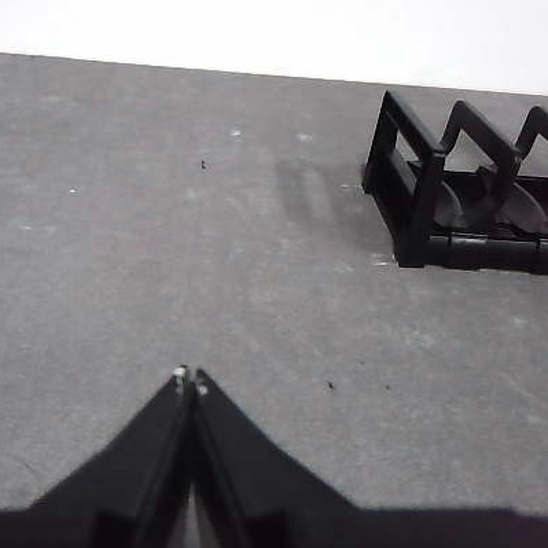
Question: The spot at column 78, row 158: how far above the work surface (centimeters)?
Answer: Roughly 0.0 centimeters.

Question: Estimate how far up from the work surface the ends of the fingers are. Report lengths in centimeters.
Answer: Roughly 11.6 centimeters.

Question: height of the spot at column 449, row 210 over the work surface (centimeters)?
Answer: Roughly 2.4 centimeters.

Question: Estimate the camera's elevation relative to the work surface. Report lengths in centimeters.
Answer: Roughly 21.1 centimeters.

